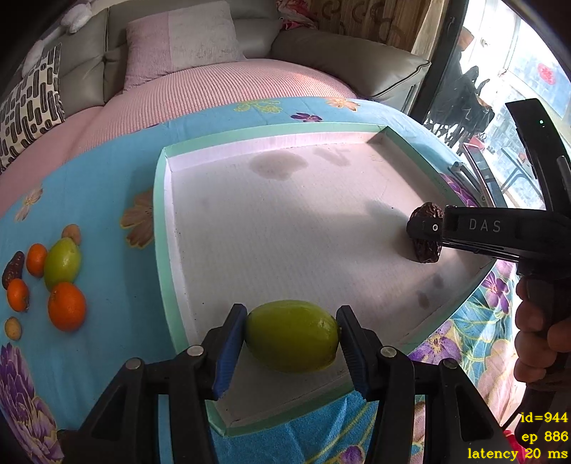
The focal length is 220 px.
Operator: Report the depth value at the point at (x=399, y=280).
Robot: 16.2 cm.
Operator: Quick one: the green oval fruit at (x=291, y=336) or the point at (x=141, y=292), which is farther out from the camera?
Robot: The point at (x=141, y=292).
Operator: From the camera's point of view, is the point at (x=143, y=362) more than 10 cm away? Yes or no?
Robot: No.
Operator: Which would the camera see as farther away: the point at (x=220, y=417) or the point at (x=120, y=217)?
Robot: The point at (x=120, y=217).
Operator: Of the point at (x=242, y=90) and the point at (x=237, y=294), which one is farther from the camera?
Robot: The point at (x=242, y=90).
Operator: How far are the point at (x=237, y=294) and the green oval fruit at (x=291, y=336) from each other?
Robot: 5.7 cm.
